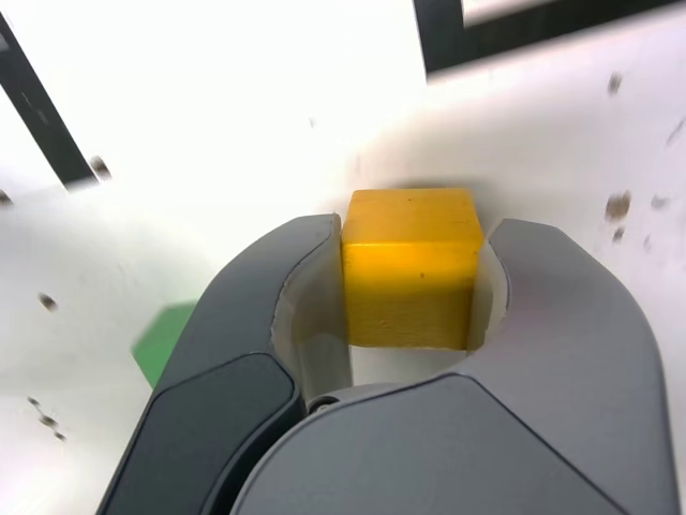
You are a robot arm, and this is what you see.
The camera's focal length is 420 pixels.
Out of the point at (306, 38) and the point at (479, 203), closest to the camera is the point at (306, 38).
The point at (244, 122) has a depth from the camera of 0.19 m.
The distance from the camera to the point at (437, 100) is 0.18 m.
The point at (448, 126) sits 0.18 m from the camera.
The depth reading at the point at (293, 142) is 0.19 m.
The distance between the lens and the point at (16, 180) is 0.22 m.
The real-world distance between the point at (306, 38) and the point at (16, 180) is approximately 0.17 m.
